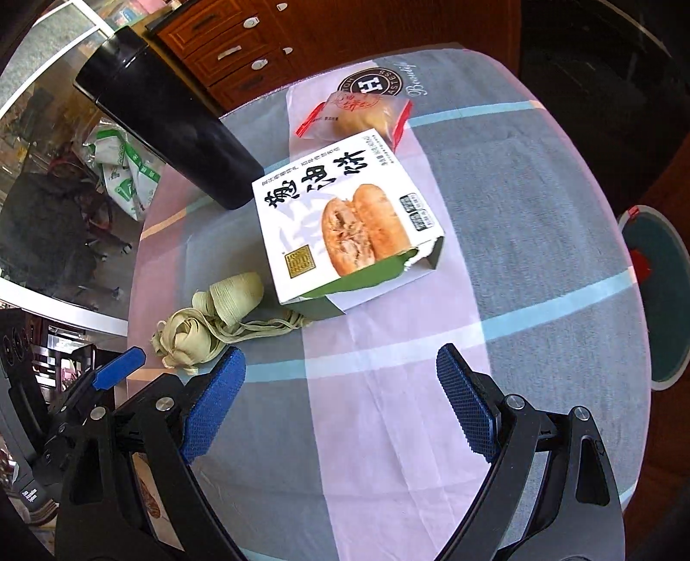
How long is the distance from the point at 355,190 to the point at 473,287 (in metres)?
0.10

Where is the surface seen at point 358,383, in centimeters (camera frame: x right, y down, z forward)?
(1.2, 7.4, 17.7)

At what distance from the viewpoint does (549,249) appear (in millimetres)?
157

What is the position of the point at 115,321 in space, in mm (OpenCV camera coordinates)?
(-531, 102, 451)

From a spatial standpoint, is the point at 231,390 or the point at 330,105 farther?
the point at 330,105

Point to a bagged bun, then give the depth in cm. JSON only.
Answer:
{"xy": [360, 110], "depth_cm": 21.0}

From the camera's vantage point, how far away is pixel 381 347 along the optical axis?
18.0 centimetres

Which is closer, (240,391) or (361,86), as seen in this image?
(240,391)

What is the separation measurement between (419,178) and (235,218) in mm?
187

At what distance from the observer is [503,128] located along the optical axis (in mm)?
195

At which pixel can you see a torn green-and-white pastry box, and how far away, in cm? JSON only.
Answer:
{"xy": [345, 225], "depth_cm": 14.1}

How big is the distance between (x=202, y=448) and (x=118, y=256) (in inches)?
71.41

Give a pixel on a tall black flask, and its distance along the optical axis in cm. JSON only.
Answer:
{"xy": [172, 129], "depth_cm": 16.0}

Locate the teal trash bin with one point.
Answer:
(655, 294)

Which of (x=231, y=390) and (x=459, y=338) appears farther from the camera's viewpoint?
(x=459, y=338)

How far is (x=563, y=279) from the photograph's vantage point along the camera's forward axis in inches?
5.79

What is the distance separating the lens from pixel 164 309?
26.1 centimetres

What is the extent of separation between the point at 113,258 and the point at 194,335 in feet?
5.76

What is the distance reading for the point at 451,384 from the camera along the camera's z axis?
0.310 ft

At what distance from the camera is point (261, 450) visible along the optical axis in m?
0.18

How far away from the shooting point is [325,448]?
16.8 cm
